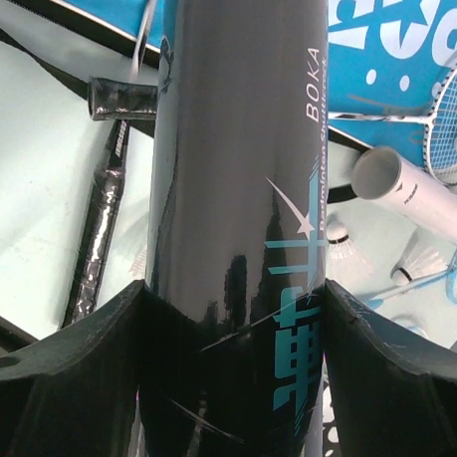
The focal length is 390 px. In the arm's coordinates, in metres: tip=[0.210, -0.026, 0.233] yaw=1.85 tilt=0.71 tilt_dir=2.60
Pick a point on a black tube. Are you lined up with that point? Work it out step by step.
Black tube: pixel (231, 397)
Going straight down, the gripper lands at: (237, 288)
Error right in the picture ~ -0.025 m
Error up in the picture ~ -0.008 m
Picture right, in the arm's axes = (cos(yaw), sin(yaw)) = (cos(1.85), sin(1.85)) = (-0.276, 0.961)
Picture up, in the arm's axes = (-sin(yaw), cos(yaw)) = (-0.961, -0.276)
Move = error right * picture right + error up * picture up = -0.025 * (-0.276, 0.961) + (-0.008) * (-0.961, -0.276) = (0.015, -0.022) m
New position = tip + move = (0.210, -0.026) + (0.015, -0.022) = (0.225, -0.048) m
Length of the move = sqrt(0.015**2 + (-0.022)**2) = 0.027 m
Lined up (within 0.02 m)? 0.027 >= 0.02, so no
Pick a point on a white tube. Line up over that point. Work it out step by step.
White tube: pixel (385, 179)
Going straight down, the gripper lands at: (237, 288)
Error right in the picture ~ 0.305 m
Error up in the picture ~ -0.042 m (measured in the arm's xy plane; from this camera angle, the point appears above the landing spot)
Picture right, in the arm's axes = (cos(yaw), sin(yaw)) = (cos(1.85), sin(1.85)) = (-0.276, 0.961)
Picture up, in the arm's axes = (-sin(yaw), cos(yaw)) = (-0.961, -0.276)
Move = error right * picture right + error up * picture up = 0.305 * (-0.276, 0.961) + (-0.042) * (-0.961, -0.276) = (-0.044, 0.305) m
New position = tip + move = (0.210, -0.026) + (-0.044, 0.305) = (0.166, 0.279) m
Length of the move = sqrt((-0.044)**2 + 0.305**2) = 0.308 m
Lined up before the move (within 0.02 m)? 0.308 >= 0.02, so no
